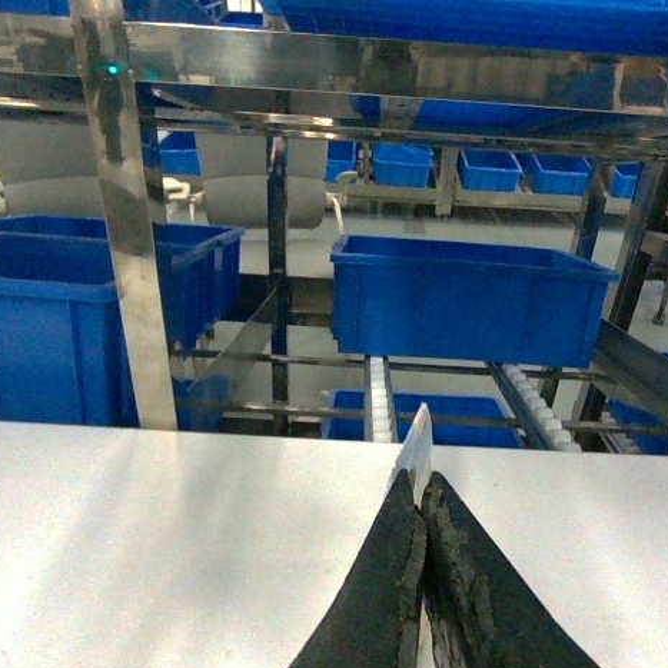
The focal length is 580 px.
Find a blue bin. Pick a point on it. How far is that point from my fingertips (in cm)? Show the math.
Where the fingertips would meet: pixel (418, 483), depth: about 10.1 cm
Blue bin: pixel (529, 293), depth: about 95.8 cm
Ahead = object depth - fingertip depth = 95.8 - 10.1 = 85.7 cm
Right of the fingertips: about 26.2 cm
Down from the fingertips: about -12.2 cm
Total distance = sqrt(ahead^2 + right^2 + down^2) = sqrt(85.7^2 + 26.2^2 + (-12.2)^2) = 90.4 cm
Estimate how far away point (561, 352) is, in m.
1.004
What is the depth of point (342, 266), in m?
0.928
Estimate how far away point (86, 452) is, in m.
0.519
